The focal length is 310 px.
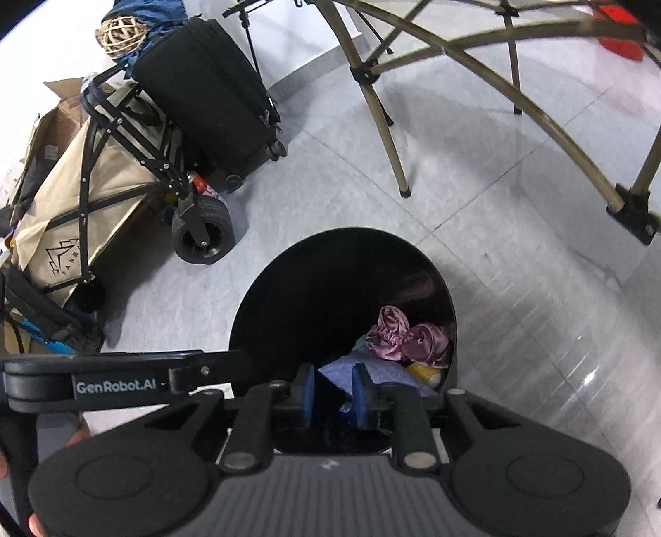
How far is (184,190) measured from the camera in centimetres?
63.5

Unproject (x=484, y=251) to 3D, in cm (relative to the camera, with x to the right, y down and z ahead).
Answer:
(27.5, -8.2, 49.9)

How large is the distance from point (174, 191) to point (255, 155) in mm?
339

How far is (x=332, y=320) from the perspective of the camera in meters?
0.430

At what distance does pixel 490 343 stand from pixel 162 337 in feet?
2.717

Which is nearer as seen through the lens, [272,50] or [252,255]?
[252,255]

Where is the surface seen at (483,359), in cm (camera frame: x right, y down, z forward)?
(23.9, 9.7, 43.6)

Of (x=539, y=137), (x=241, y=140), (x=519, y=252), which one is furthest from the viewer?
(x=241, y=140)

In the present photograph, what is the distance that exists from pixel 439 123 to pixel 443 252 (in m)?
0.396

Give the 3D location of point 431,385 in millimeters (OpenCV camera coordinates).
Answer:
(130, 114, 374)

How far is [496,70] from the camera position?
66.7 centimetres

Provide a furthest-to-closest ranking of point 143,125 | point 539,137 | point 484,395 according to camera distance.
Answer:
1. point 143,125
2. point 539,137
3. point 484,395

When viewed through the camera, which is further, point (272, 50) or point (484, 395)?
point (272, 50)

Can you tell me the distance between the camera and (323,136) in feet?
2.749

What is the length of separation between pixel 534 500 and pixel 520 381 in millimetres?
445

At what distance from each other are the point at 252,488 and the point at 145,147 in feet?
2.306

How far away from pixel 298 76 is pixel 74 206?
3.237 feet

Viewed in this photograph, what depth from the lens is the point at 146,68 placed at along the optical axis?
19.64 inches

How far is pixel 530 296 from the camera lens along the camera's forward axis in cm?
43.4

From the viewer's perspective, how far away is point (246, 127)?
0.747 m

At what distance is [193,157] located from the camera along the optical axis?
81.5 cm

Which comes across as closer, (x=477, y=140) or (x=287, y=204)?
(x=477, y=140)

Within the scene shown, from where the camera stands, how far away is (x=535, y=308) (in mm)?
424
